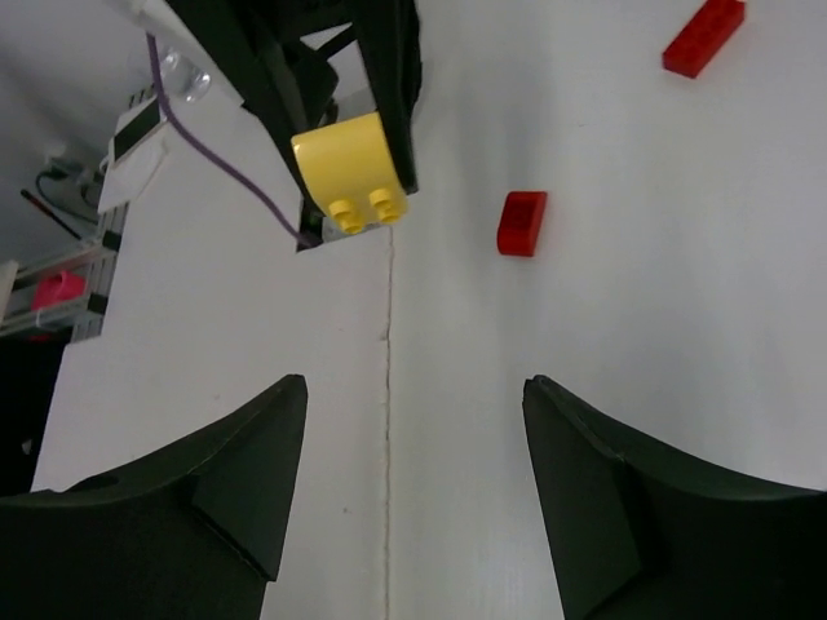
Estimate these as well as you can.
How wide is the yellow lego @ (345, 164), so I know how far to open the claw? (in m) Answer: Approximately 0.031 m.
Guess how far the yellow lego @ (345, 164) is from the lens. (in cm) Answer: Approximately 17.9 cm.
